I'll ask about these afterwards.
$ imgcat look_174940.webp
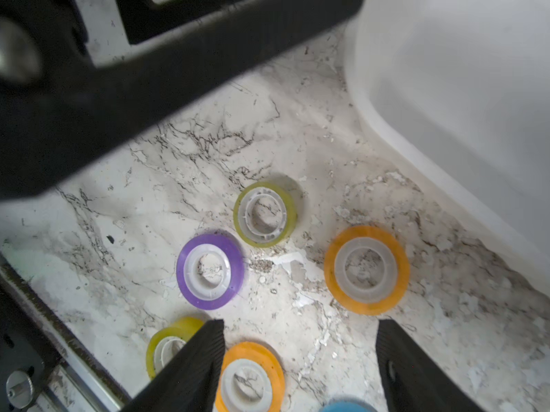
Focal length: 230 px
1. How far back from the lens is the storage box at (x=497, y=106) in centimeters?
14.2 centimetres
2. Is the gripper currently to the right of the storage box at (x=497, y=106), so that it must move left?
No
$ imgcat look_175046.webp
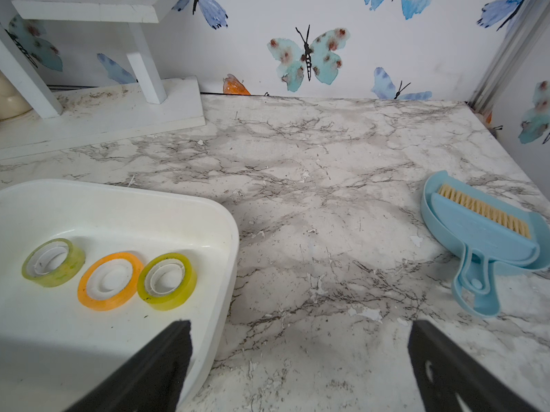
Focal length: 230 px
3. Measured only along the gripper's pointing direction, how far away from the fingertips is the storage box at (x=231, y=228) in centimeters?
10.7 centimetres
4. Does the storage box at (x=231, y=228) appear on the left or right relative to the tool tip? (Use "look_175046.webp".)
Left
